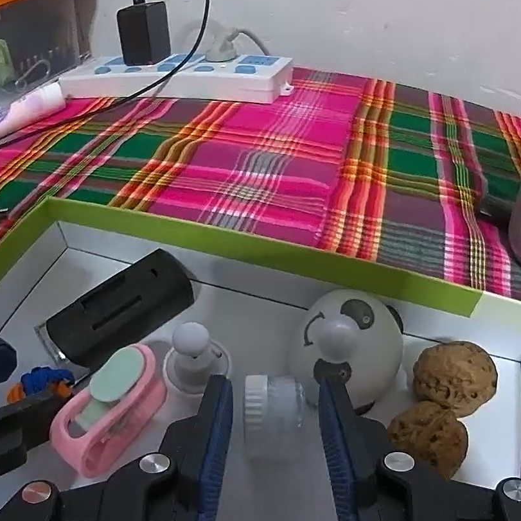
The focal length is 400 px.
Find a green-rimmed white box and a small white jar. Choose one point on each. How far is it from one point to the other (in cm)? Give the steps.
Green-rimmed white box: at (248, 248), depth ≈ 15.4 cm
Small white jar: at (272, 415), depth ≈ 11.3 cm
Difference across the image ≈ 5.4 cm
Depth difference = 15.4 - 11.3 = 4.1 cm
Straight-line distance = √(difference across the image² + depth difference²) = √(5.4² + 4.1²) = 6.8 cm
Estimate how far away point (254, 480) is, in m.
0.12
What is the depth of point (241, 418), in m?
0.14
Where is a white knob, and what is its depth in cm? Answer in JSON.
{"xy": [192, 359], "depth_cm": 12.8}
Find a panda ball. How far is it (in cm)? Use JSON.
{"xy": [348, 345], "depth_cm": 13.2}
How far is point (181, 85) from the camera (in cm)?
32.6
